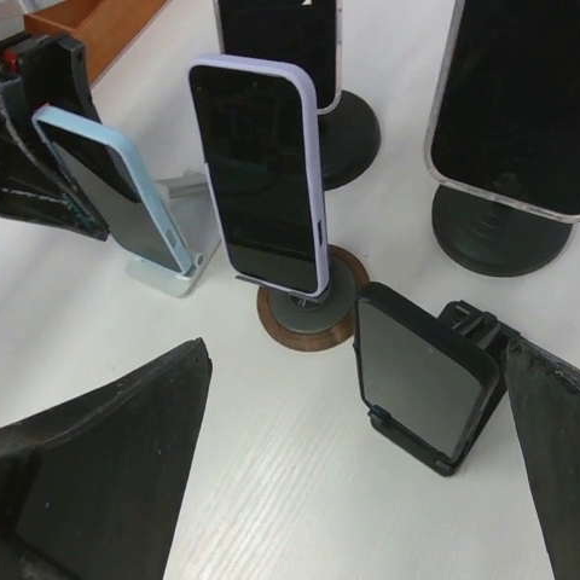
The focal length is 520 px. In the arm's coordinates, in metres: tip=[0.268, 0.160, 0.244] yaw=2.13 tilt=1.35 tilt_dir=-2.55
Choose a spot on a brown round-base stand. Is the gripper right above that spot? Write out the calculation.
Brown round-base stand: pixel (347, 272)
Going straight down, the gripper lands at: (411, 465)
Error right in the image ≈ -0.046 m
Error up in the image ≈ 0.149 m
Image right, in the arm's axes = (cos(yaw), sin(yaw)) = (cos(2.13), sin(2.13)) = (-0.531, 0.848)
Image up, in the arm's axes = (-sin(yaw), cos(yaw)) = (-0.848, -0.531)
Move = error right × image right + error up × image up = -0.046 × (-0.531, 0.848) + 0.149 × (-0.848, -0.531) = (-0.102, -0.118) m
New position = tip + move = (0.268, 0.160) + (-0.102, -0.118) = (0.166, 0.042) m
Length of the move = √((-0.102)² + (-0.118)²) = 0.156 m
Lined up (within 0.02 m)? 0.156 ≥ 0.02, so no
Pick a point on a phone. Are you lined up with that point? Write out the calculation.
Phone: pixel (255, 102)
Going straight down, the gripper lands at: (411, 465)
Error right in the image ≈ -0.062 m
Error up in the image ≈ 0.157 m
Image right, in the arm's axes = (cos(yaw), sin(yaw)) = (cos(2.13), sin(2.13)) = (-0.531, 0.848)
Image up, in the arm's axes = (-sin(yaw), cos(yaw)) = (-0.848, -0.531)
Move = error right × image right + error up × image up = -0.062 × (-0.531, 0.848) + 0.157 × (-0.848, -0.531) = (-0.100, -0.136) m
New position = tip + move = (0.268, 0.160) + (-0.100, -0.136) = (0.168, 0.024) m
Length of the move = √((-0.100)² + (-0.136)²) = 0.169 m
Lined up (within 0.02 m)? 0.169 ≥ 0.02, so no
